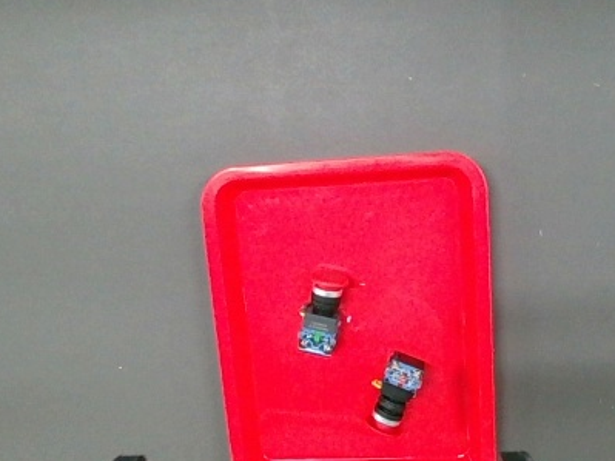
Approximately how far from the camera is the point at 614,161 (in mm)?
526

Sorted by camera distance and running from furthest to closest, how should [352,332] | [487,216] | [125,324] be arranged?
[125,324], [352,332], [487,216]

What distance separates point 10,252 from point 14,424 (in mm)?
196

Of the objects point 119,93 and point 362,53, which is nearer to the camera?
point 362,53

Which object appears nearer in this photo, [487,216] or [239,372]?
[487,216]

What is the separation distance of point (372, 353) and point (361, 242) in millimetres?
113

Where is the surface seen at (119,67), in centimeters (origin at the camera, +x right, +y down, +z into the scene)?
(-17.9, -15.7, 60.5)

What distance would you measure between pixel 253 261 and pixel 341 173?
0.126 meters

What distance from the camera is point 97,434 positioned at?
0.664 m

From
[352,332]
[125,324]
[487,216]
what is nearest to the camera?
[487,216]

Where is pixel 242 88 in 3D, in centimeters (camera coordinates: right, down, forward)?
(-6.0, -13.4, 58.4)

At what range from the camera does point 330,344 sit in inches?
22.51

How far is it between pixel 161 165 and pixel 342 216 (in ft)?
0.615

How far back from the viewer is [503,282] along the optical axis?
1.834ft

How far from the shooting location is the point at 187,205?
61.0 cm

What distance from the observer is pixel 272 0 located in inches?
22.39

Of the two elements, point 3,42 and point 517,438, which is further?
point 3,42

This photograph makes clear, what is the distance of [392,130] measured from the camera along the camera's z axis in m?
0.562

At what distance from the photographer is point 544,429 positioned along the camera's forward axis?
1.865ft

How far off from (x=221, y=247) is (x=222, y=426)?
0.648ft

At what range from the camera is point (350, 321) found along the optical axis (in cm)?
59.1

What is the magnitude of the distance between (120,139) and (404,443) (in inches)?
16.45

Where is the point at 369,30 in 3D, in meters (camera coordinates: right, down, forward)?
(0.058, -0.183, 0.555)
